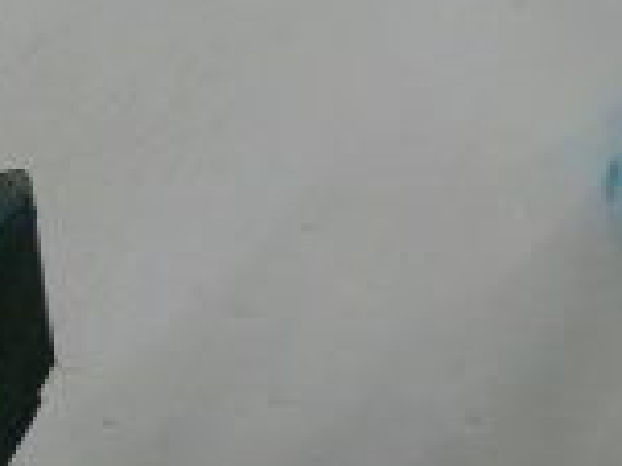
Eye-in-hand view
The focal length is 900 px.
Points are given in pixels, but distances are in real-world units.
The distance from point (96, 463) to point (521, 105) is 116 mm.
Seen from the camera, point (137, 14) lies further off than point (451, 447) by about 82 mm.
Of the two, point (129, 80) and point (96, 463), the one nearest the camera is point (96, 463).
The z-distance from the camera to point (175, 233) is 194 mm.
